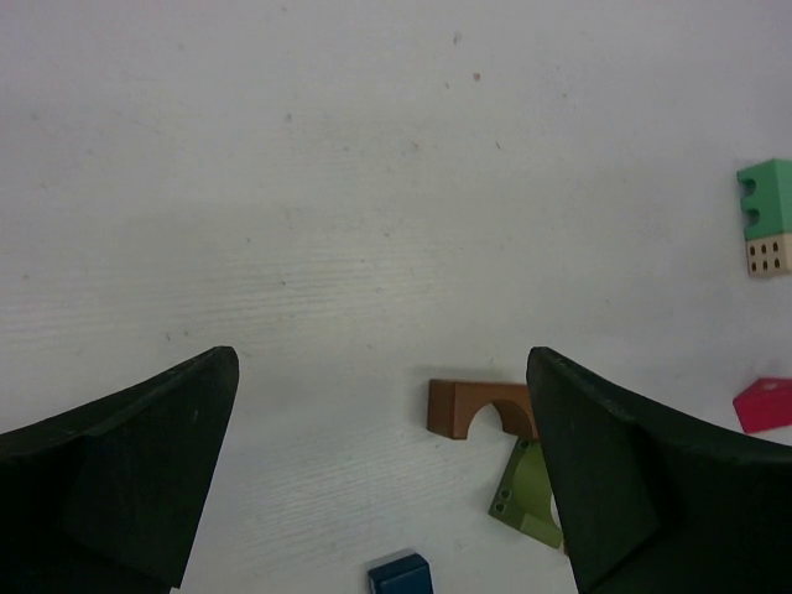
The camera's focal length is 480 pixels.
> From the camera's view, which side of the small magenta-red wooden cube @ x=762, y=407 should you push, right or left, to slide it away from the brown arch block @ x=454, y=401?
Left
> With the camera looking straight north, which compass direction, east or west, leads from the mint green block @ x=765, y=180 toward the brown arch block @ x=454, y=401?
West
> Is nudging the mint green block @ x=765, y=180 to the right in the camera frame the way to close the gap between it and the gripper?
No
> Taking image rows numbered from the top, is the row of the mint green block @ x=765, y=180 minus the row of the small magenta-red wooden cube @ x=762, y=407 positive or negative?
Negative
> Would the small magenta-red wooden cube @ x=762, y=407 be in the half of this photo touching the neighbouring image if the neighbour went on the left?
No
